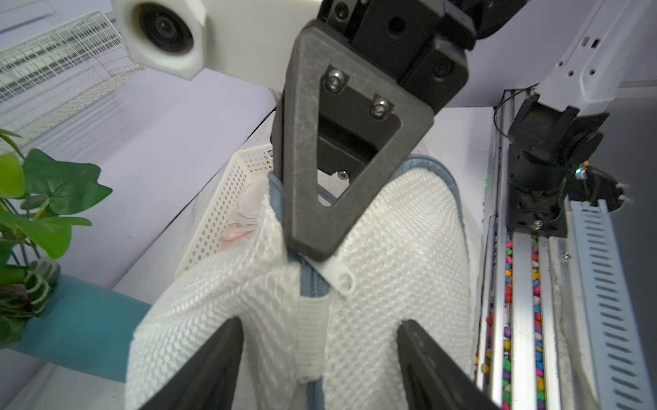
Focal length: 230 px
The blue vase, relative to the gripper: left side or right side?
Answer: Left.
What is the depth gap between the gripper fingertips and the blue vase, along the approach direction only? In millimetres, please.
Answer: Approx. 108 millimetres.
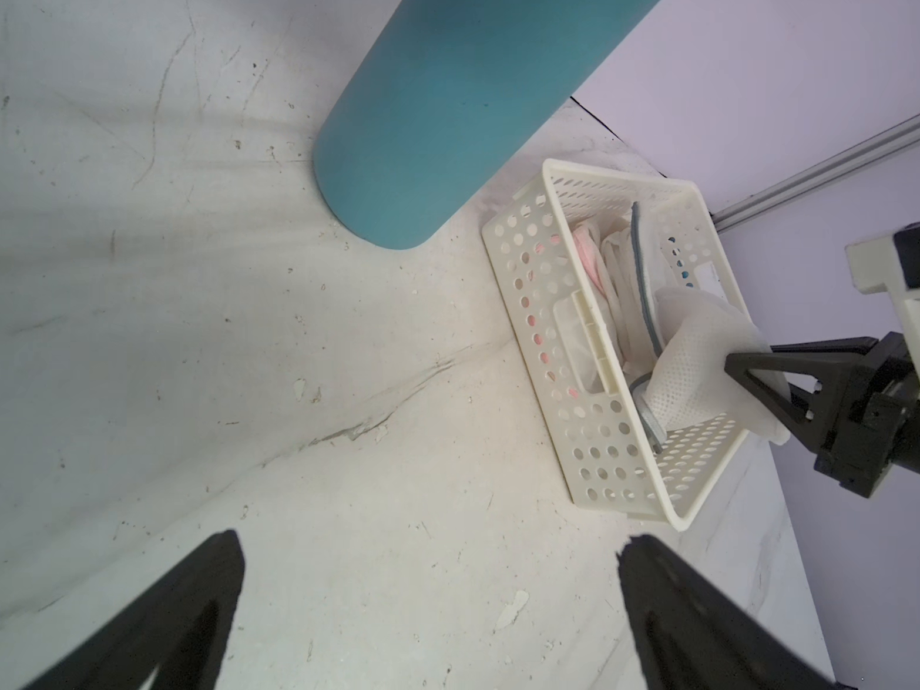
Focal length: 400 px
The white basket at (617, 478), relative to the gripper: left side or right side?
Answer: Right.
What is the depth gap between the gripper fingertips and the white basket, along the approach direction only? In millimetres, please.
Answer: Approx. 145 millimetres.
